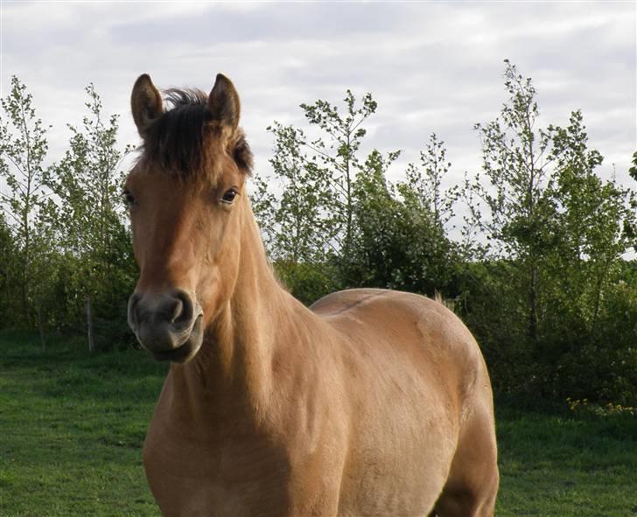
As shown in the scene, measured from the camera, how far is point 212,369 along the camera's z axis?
9.96ft

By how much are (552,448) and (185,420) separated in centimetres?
780

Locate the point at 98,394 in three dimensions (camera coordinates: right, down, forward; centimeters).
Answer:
(-345, 213, 1365)

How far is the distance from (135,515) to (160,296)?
211 inches

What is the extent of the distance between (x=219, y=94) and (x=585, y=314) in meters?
9.65

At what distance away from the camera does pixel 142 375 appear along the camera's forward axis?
15164mm

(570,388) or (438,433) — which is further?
(570,388)

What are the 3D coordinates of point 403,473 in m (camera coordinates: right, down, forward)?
(0.38, 0.95, 3.85)

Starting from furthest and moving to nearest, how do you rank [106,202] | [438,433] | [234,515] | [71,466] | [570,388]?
[106,202] > [570,388] > [71,466] > [438,433] > [234,515]

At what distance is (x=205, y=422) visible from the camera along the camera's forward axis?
9.95ft

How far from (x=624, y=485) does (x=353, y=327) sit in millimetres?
5725

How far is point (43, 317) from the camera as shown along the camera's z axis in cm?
2188

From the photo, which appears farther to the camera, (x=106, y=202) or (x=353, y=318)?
(x=106, y=202)

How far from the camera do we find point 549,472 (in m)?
9.13

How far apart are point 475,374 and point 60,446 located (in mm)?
6698

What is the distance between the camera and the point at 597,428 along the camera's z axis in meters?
10.7

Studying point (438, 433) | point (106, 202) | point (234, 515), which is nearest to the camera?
point (234, 515)

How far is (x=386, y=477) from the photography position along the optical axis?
12.1 ft

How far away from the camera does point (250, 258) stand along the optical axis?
3152 mm

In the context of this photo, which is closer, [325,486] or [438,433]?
[325,486]

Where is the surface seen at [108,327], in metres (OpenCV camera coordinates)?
(-4.41, 1.45, 18.23)

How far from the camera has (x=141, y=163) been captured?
2.88 m

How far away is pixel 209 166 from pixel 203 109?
26cm
